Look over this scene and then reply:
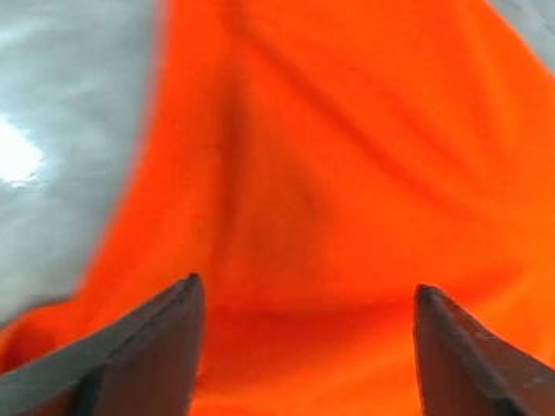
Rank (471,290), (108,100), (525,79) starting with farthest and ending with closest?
(471,290) > (525,79) > (108,100)

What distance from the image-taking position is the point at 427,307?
5.11 inches

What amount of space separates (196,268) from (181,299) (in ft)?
0.394

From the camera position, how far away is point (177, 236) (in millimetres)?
246

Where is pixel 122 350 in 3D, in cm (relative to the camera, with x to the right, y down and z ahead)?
(-2.5, 2.3, 10.1)

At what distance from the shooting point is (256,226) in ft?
0.816

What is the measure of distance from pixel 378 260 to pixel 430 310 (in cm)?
13.9

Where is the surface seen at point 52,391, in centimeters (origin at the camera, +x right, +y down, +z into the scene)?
(-2.9, 2.4, 8.3)

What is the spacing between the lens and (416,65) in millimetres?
240

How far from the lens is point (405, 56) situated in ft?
0.782

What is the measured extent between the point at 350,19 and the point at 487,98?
0.217 feet

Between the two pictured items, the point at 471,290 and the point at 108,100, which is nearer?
the point at 108,100

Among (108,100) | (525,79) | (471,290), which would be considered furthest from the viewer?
(471,290)

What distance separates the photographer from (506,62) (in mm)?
246

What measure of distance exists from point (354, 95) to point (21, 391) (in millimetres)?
182

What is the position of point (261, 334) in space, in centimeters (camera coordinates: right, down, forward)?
(-0.6, 5.4, 26.4)

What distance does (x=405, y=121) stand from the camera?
0.246 meters

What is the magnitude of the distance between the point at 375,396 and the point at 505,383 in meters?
0.202

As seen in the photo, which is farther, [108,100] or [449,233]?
[449,233]

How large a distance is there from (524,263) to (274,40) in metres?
0.149

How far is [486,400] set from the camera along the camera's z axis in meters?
0.078

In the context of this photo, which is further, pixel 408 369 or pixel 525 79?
pixel 408 369

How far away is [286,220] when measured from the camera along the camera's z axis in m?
0.249
